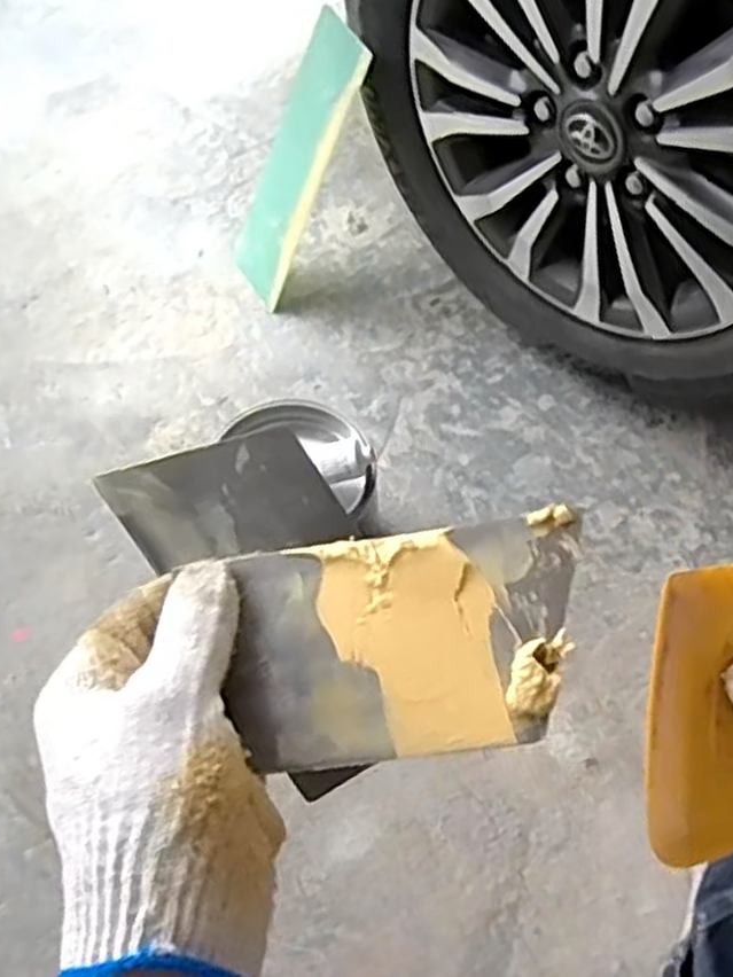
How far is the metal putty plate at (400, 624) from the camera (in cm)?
29.7
